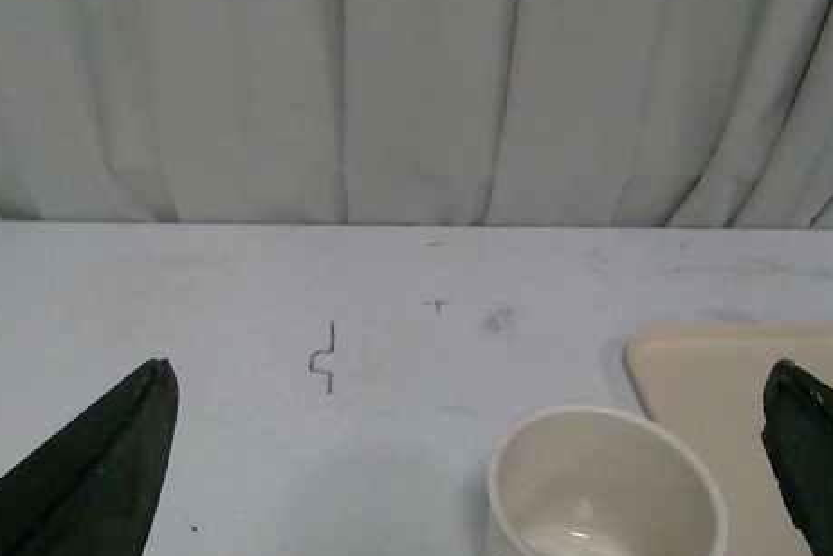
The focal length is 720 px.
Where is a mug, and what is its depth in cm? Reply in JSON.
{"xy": [604, 538], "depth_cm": 36.6}
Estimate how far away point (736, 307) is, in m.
0.54
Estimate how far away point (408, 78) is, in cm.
53.1
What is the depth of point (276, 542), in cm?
36.4
